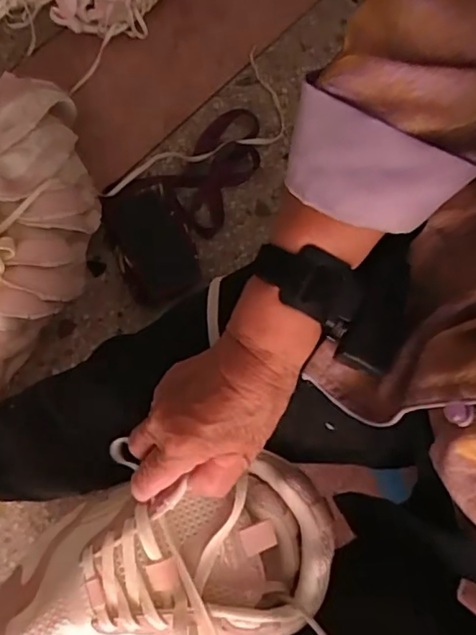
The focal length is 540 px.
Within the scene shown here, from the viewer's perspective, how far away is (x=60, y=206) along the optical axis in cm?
63.4

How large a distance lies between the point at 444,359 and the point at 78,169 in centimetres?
60.0

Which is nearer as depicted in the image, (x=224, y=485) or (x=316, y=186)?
(x=316, y=186)

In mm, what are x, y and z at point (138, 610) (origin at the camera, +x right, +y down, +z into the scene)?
(-62, 177, 345)

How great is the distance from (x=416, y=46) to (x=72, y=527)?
0.370 metres

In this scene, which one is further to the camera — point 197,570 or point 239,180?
point 239,180

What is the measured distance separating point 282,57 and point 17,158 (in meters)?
0.507

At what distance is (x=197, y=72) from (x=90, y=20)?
0.211 m

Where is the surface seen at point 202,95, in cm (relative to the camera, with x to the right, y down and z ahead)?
(-6.9, -43.1, 100.1)

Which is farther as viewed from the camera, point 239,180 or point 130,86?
point 130,86

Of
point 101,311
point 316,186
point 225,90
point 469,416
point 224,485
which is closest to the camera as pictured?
point 469,416

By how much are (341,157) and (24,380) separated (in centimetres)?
60.3

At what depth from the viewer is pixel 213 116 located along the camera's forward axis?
885 mm

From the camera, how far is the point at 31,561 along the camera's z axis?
0.393 meters

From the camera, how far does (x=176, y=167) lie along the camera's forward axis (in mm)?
827

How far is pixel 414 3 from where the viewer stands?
0.824 ft

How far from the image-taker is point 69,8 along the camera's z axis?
80.0 centimetres

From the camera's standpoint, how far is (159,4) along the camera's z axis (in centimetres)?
87.4

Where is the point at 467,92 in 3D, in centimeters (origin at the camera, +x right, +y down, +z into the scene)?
(11.0, -10.9, 26.1)

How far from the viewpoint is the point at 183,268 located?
0.774 metres

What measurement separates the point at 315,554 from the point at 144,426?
13.6cm

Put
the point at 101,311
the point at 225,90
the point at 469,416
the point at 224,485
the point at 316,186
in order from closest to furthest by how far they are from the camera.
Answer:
1. the point at 469,416
2. the point at 316,186
3. the point at 224,485
4. the point at 101,311
5. the point at 225,90

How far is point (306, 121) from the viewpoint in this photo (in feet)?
0.962
